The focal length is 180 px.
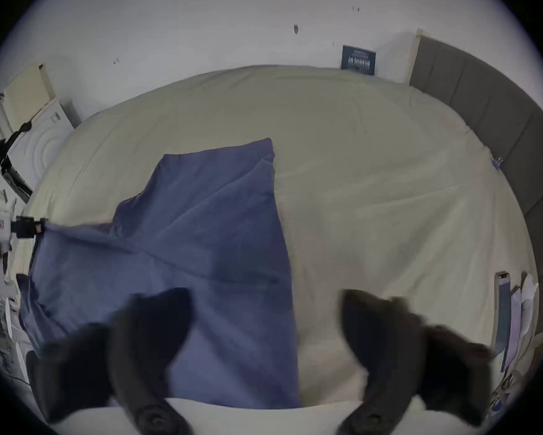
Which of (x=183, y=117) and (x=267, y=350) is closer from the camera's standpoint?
(x=267, y=350)

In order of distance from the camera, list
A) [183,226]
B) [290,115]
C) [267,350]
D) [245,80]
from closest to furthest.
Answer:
[267,350] → [183,226] → [290,115] → [245,80]

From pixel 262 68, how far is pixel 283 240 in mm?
715

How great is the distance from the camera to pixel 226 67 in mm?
617

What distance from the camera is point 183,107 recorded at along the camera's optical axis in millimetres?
349

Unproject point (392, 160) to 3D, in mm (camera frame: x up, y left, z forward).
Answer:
(82, -181, 213)

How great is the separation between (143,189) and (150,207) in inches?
1.76

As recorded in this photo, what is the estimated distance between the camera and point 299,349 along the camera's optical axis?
11.9cm

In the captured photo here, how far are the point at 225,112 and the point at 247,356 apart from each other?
15.41 inches

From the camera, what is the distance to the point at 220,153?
22.6 cm

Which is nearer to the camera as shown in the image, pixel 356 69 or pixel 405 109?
pixel 405 109

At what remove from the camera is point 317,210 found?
0.594ft

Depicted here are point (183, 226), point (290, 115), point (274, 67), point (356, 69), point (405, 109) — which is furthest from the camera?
point (356, 69)

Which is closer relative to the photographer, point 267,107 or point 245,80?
point 267,107

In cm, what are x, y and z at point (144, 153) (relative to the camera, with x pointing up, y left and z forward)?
(11.6, 23.4, 25.5)

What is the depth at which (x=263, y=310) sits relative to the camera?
16.1 cm

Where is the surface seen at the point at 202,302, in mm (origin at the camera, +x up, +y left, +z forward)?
(-93, 74, 168)

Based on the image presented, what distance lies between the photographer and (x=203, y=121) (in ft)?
0.962

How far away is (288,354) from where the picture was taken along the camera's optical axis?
11.7 centimetres

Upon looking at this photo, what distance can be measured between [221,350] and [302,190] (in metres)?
0.187

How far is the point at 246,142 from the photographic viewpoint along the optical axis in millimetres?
245

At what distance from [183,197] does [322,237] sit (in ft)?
0.537

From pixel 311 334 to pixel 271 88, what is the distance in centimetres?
49.1
